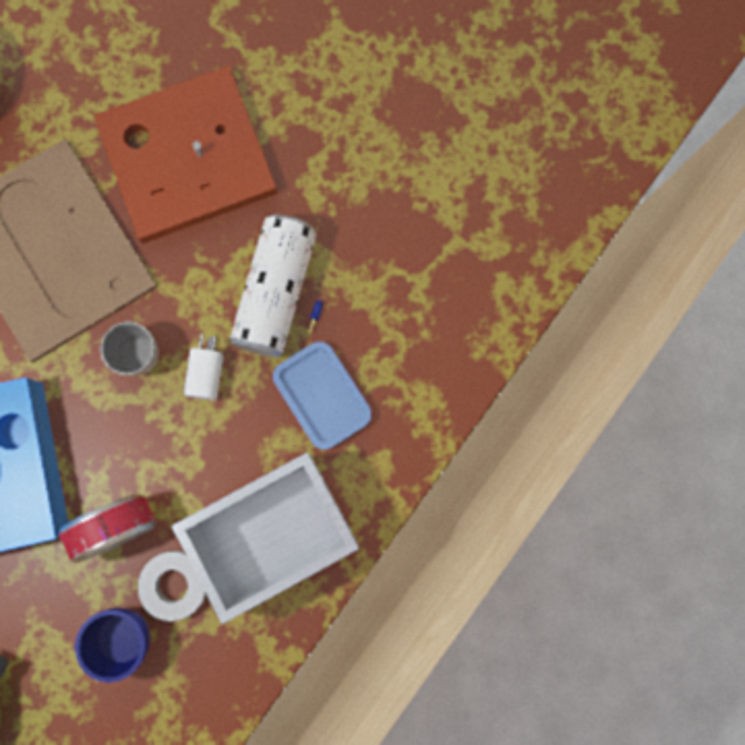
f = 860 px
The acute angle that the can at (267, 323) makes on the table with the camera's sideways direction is 75°.
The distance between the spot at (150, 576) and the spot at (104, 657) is 90 millimetres.
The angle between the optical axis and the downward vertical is 8°.
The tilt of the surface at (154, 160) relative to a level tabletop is 0°.
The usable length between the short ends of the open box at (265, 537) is 121 millimetres.
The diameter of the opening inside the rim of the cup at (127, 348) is 48 millimetres.
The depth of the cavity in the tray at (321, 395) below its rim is 8 millimetres.
